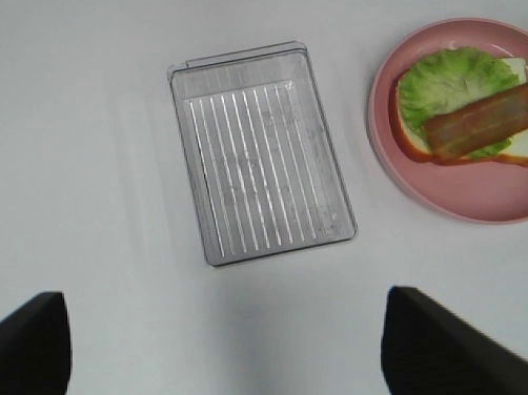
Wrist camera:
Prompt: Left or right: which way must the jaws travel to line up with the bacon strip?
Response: Right, no doubt.

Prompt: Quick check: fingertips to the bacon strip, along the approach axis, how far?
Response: 14.7 inches ahead.

